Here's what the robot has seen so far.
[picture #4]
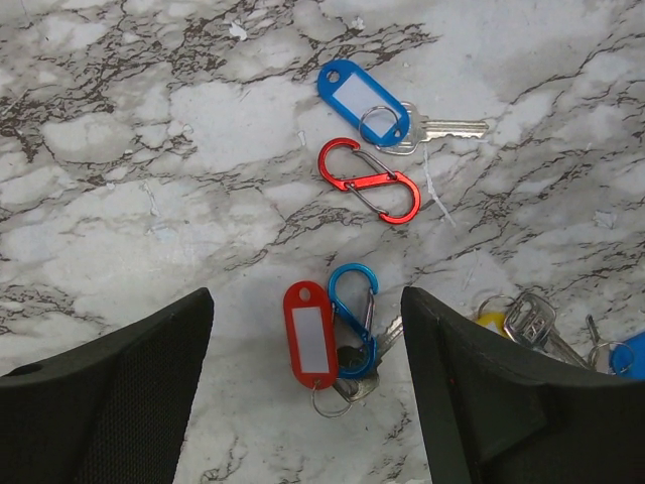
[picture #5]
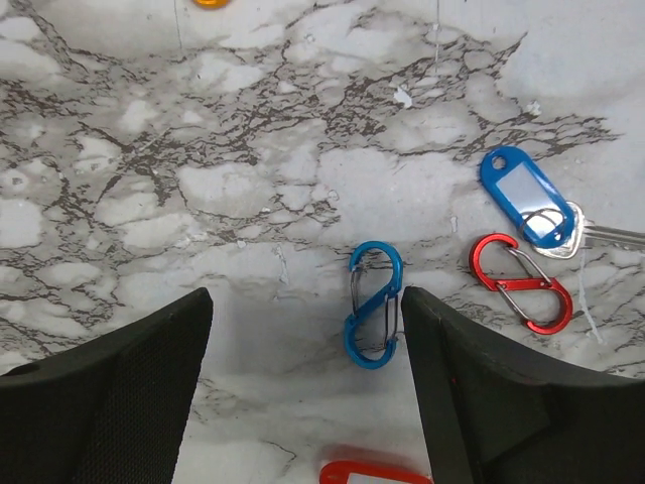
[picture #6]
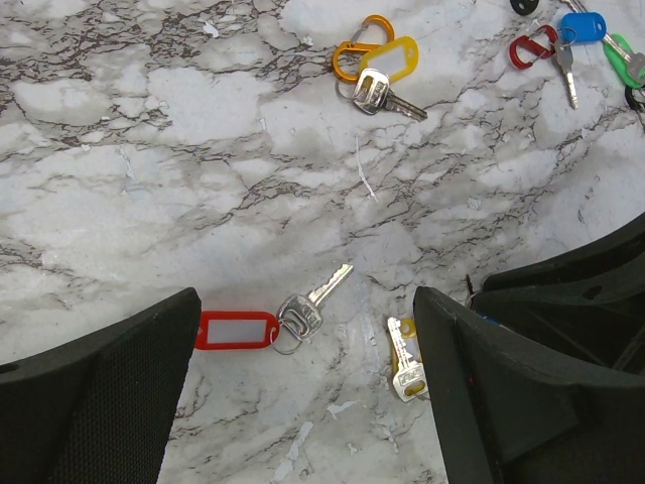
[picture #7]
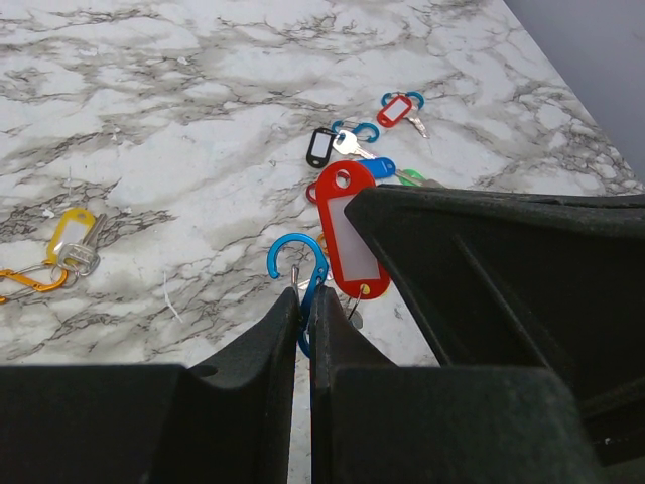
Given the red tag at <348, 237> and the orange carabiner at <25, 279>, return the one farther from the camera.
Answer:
orange carabiner
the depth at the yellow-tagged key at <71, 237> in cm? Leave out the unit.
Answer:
28.8
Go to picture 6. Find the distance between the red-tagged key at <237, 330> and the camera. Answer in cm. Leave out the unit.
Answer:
20.8
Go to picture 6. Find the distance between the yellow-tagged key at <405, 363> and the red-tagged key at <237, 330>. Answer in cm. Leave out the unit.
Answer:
10.4
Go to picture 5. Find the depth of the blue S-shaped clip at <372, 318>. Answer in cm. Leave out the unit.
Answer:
16.7
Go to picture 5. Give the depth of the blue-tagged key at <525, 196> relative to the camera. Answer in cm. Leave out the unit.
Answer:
16.4
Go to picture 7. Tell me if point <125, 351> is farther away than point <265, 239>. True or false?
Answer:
False.
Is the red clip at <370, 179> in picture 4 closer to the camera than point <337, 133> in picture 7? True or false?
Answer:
True.
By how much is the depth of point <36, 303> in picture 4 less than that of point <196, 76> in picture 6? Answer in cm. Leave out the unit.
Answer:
3.3
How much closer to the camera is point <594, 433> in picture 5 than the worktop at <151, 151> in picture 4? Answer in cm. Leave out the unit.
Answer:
12.9
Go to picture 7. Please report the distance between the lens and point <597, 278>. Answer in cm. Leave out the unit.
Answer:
9.2
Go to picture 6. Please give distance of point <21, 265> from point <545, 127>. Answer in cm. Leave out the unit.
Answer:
33.8
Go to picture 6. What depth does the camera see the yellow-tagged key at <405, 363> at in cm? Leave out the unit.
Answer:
24.0
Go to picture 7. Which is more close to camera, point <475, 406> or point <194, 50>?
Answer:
point <475, 406>
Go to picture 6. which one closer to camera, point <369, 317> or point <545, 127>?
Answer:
point <369, 317>
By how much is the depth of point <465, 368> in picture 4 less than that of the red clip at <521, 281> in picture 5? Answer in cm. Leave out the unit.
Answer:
7.6
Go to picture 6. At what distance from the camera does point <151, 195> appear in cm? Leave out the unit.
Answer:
20.1
